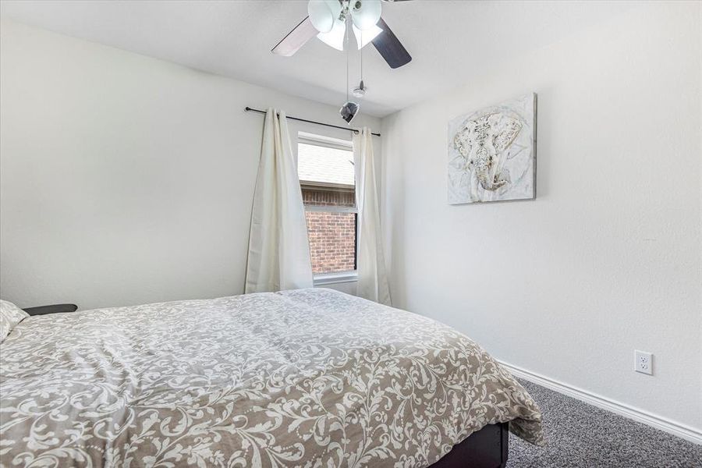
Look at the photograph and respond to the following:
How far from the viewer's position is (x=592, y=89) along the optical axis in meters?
1.95

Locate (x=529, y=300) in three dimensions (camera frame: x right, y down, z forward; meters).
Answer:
(1.25, 0.47, 2.24)

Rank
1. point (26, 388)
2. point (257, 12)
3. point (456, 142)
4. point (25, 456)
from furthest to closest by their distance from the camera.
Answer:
point (456, 142), point (257, 12), point (26, 388), point (25, 456)

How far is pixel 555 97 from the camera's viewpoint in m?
2.11

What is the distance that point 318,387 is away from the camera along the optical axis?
89 cm

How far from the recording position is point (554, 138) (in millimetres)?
2111

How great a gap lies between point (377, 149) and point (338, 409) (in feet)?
9.91

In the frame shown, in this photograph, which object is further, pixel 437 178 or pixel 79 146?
pixel 437 178

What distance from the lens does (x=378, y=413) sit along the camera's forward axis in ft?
3.01

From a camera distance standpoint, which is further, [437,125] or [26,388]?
[437,125]

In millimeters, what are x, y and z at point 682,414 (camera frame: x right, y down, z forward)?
(1692, 920, 1624)

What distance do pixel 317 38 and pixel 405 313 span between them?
1787 mm

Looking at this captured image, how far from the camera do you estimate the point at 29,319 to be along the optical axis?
140 cm

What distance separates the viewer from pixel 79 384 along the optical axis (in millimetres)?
806

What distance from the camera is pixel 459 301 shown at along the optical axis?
2.72 m

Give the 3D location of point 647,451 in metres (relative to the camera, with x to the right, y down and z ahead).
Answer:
(1.40, 1.02, 1.50)

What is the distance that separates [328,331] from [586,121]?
2.02 meters

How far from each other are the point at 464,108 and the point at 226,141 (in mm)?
1983

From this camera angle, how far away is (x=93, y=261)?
6.86ft

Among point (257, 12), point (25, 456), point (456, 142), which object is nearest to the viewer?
point (25, 456)

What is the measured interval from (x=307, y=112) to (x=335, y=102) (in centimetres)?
29

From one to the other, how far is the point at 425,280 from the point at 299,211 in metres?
1.34

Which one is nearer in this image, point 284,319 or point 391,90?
point 284,319
